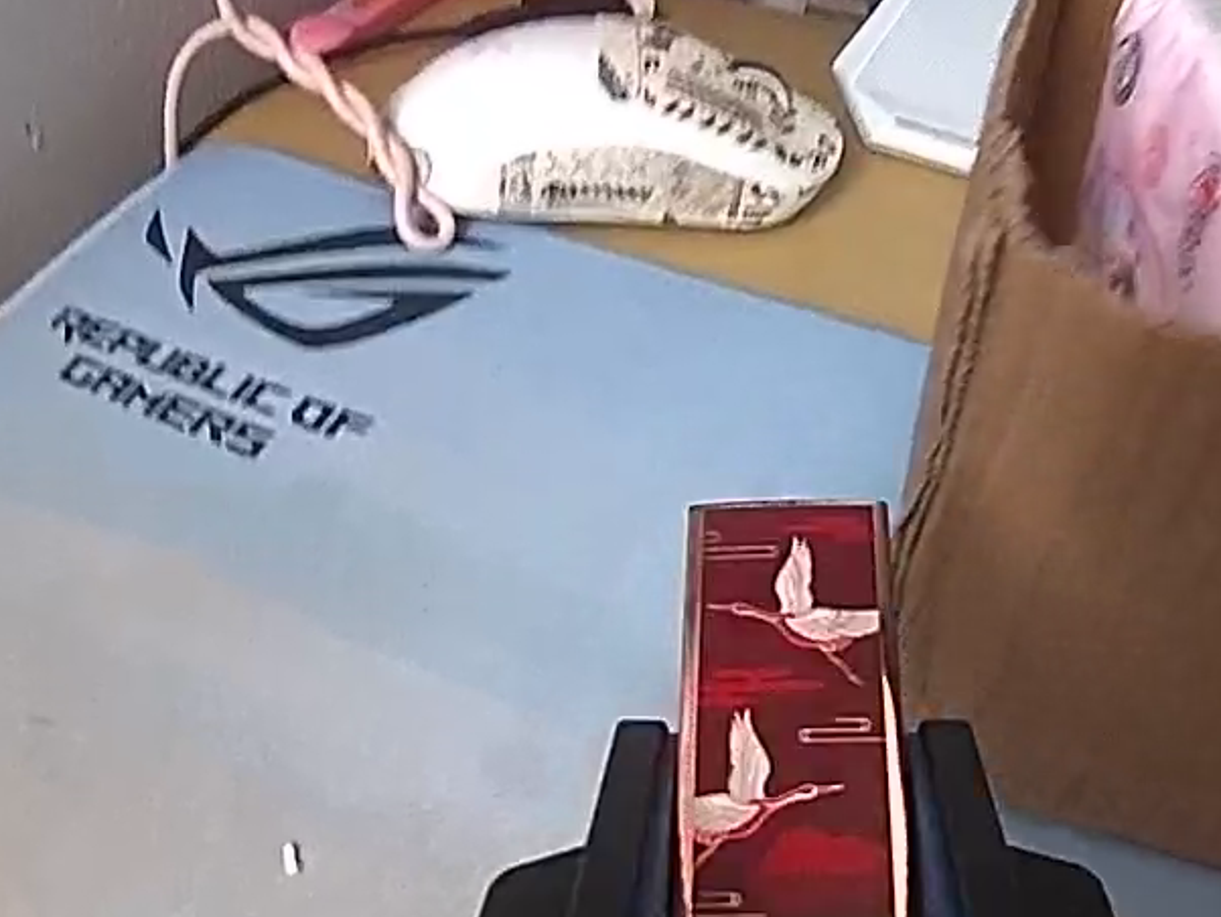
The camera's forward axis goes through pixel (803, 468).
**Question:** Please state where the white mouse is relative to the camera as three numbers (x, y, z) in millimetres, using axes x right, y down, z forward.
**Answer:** (-45, -76, 290)

